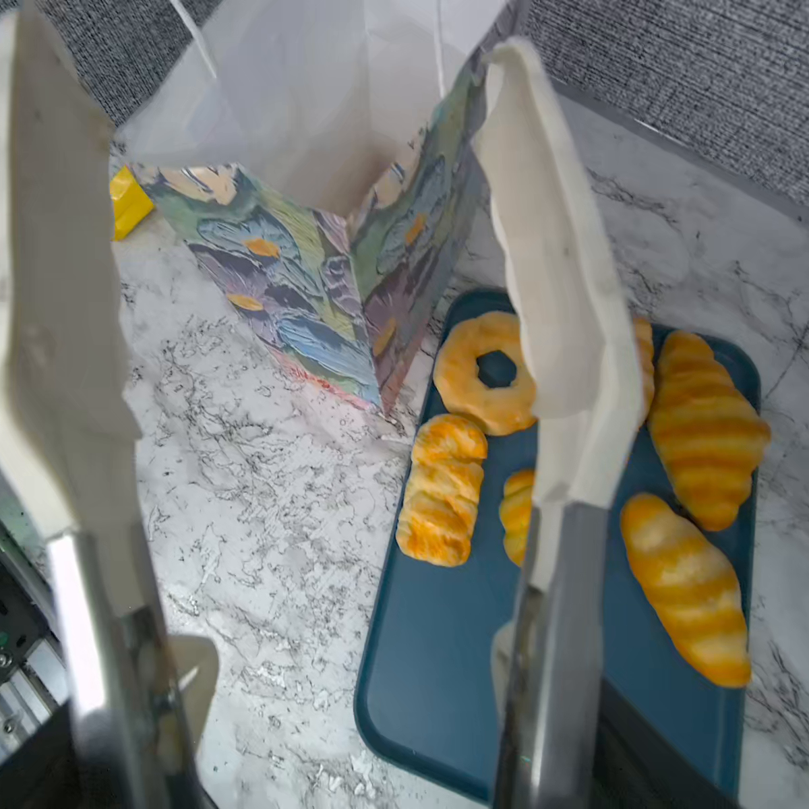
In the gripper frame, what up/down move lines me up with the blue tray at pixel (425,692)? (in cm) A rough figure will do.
27 cm down.
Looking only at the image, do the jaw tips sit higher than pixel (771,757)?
Yes.
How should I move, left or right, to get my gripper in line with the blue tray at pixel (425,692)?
Right.
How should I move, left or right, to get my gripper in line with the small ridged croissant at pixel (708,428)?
Right.
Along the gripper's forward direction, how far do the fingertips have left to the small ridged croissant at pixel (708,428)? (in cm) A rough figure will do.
About 23 cm.
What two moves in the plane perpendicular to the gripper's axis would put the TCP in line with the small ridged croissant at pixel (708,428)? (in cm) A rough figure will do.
28 cm right; 9 cm down.
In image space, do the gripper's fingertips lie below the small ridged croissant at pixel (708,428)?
Yes.
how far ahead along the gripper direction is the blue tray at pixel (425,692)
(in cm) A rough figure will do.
About 15 cm.
